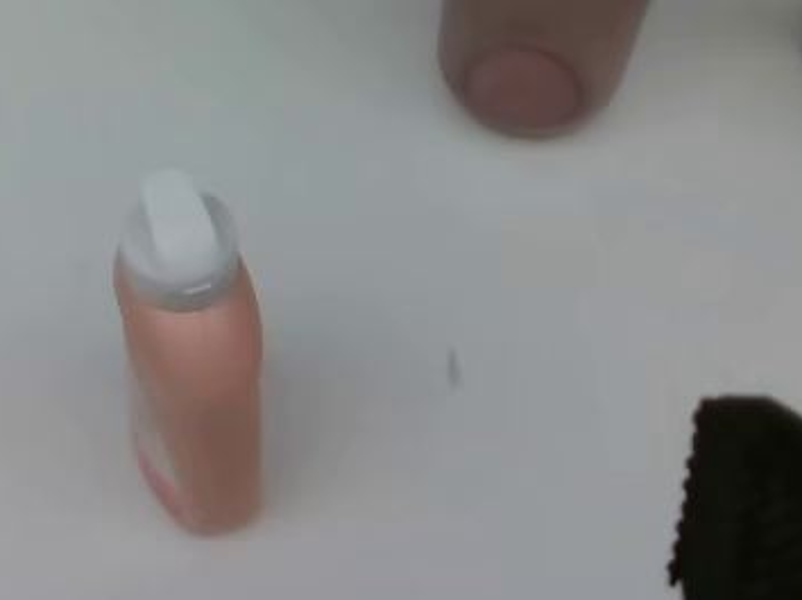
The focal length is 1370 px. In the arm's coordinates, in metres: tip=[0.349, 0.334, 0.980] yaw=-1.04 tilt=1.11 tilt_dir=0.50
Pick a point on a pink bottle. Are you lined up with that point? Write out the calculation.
Pink bottle: pixel (193, 365)
Where the gripper would land if it went straight down: below the image
Error right in the image: about 0.001 m
Error up in the image: about 0.105 m
Image right, in the arm's axes = (cos(yaw), sin(yaw)) = (cos(-1.04), sin(-1.04)) = (0.506, -0.862)
Image up, in the arm's axes = (-sin(yaw), cos(yaw)) = (0.862, 0.506)
Move = error right * image right + error up * image up = 0.001 * (0.506, -0.862) + 0.105 * (0.862, 0.506) = (0.091, 0.052) m
Target = tip + move = (0.349, 0.334) + (0.091, 0.052) = (0.440, 0.386) m
Distance to move = sqrt(0.091^2 + 0.052^2) = 0.105 m
Lined up (within 0.02 m)? 0.105 >= 0.02, so no
